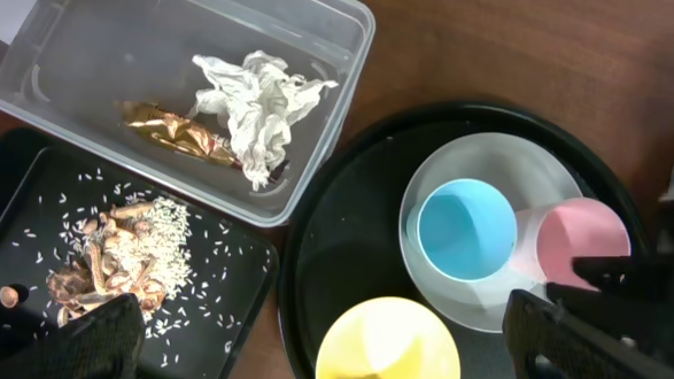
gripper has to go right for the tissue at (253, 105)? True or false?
false
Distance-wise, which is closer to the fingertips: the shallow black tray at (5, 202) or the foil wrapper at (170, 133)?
the foil wrapper
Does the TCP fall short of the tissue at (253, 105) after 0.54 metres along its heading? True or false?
false
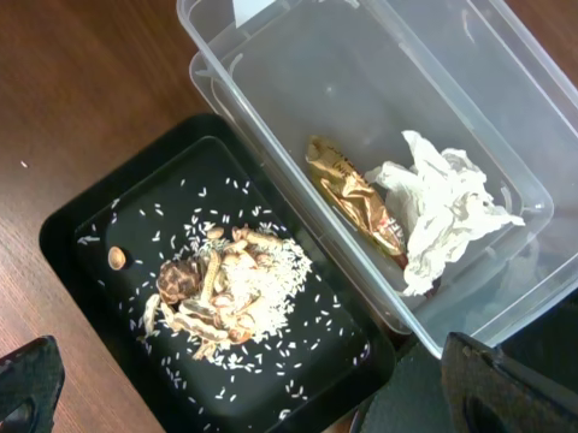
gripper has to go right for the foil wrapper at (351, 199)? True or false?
true
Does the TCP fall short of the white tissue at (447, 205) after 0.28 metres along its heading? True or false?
false
